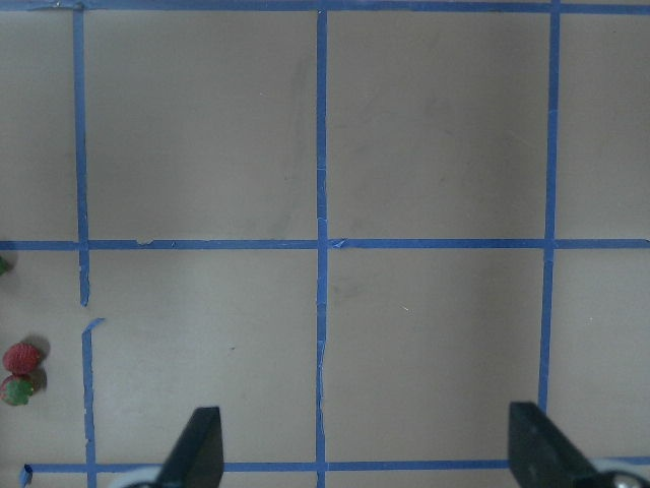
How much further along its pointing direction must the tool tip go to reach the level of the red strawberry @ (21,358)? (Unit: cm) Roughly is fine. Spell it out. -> Thirty centimetres.
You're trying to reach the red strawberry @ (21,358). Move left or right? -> Left.
